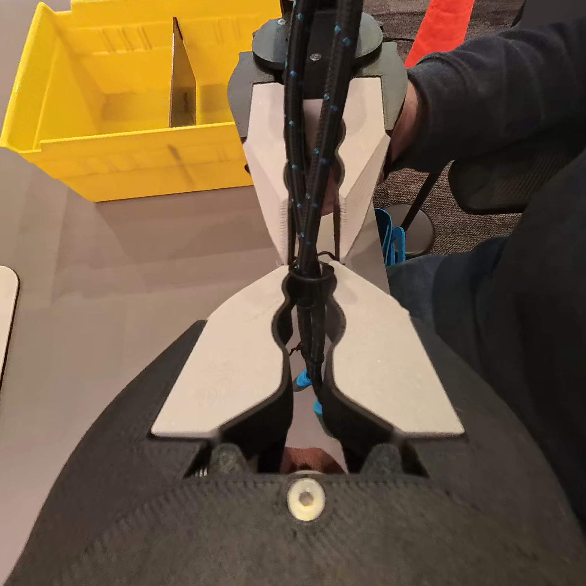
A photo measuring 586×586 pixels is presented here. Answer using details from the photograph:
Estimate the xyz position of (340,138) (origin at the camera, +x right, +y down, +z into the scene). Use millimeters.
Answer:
(23, -74, 144)

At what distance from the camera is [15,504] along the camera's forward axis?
28.5 cm

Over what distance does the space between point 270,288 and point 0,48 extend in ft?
2.310

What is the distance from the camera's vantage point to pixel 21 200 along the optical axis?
395 mm

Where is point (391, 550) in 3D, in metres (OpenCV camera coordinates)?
(0.014, 0.037, 0.043)

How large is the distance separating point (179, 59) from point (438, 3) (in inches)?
44.35

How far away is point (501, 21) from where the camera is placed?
1.496 metres

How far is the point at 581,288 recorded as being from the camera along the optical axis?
202 mm

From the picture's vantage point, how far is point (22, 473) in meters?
0.293

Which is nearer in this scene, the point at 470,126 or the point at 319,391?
the point at 319,391

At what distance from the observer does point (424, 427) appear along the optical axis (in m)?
0.062

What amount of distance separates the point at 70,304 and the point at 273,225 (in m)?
0.322

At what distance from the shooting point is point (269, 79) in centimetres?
15.9

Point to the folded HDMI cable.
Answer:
(328,119)

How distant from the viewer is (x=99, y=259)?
36.2 centimetres

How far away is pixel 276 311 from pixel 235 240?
0.914 feet

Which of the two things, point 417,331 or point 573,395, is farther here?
point 573,395

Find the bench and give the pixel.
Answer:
(112, 281)
